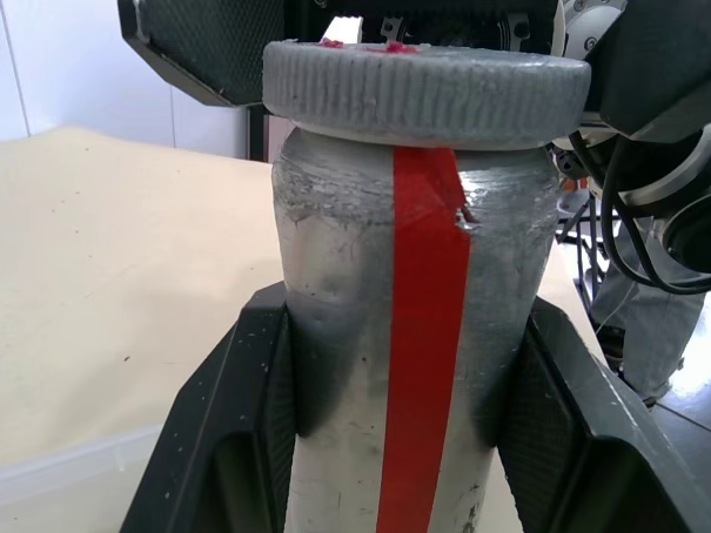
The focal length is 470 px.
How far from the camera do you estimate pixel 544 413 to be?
0.065 meters

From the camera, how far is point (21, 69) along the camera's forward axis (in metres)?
0.663

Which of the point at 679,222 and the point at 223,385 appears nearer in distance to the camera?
the point at 223,385

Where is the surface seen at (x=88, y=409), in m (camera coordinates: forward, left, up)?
(0.261, 0.151, -0.081)

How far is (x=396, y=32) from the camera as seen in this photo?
0.375 feet

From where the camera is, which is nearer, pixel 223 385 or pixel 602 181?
pixel 223 385

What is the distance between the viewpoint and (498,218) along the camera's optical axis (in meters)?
0.061

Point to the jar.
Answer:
(411, 335)

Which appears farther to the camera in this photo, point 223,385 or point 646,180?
point 646,180

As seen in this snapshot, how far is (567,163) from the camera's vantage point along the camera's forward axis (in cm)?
28.0

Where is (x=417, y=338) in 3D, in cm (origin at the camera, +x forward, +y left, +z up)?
(6.4, -0.9, -1.0)

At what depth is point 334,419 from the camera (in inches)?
2.95

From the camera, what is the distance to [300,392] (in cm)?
8.0

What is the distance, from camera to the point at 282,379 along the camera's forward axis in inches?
2.84

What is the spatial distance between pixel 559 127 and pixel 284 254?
0.044m

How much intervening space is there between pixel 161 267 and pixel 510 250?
393 millimetres

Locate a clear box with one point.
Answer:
[64,481]

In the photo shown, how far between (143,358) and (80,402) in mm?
46
